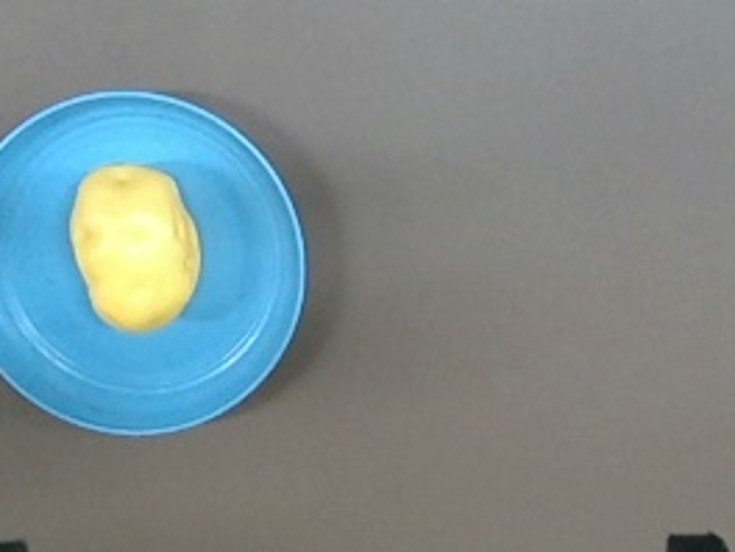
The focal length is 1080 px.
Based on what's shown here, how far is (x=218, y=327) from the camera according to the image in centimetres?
63.1

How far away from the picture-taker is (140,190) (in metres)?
0.587

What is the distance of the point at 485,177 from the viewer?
614mm

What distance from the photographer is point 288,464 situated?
66.3 cm

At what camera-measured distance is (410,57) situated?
0.600 metres

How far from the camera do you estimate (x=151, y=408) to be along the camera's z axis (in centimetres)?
63.9

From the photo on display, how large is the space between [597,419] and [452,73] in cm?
22.2

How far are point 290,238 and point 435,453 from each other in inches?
6.25

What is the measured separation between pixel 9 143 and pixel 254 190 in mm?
138

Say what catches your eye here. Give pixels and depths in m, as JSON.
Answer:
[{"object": "potato", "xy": [132, 246], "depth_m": 0.585}]

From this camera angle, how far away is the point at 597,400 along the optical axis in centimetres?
64.2

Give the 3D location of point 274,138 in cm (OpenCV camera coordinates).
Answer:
(-5.3, -7.9, 61.5)

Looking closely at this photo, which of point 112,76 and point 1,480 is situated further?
point 1,480

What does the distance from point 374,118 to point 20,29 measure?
0.678 ft

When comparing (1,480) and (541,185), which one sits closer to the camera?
(541,185)

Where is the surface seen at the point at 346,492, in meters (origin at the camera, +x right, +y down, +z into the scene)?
(-0.012, 0.128, 0.665)

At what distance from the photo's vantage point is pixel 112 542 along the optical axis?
0.680m
